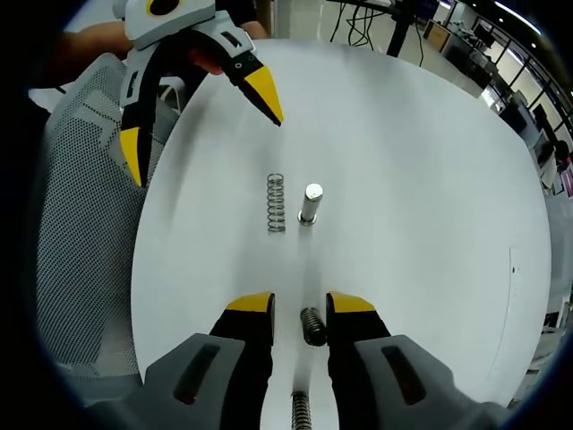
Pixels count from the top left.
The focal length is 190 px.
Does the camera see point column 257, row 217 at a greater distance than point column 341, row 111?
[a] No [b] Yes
[a]
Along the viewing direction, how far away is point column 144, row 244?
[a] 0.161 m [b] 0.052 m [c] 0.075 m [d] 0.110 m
[a]
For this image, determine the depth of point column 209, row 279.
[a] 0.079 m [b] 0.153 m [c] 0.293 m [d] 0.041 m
[b]
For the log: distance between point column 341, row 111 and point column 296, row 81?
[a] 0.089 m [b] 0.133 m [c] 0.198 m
[a]
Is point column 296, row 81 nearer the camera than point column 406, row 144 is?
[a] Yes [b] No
[b]
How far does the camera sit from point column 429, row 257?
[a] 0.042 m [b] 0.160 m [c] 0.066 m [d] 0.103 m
[b]
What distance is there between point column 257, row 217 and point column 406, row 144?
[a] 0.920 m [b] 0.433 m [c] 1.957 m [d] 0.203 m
[d]
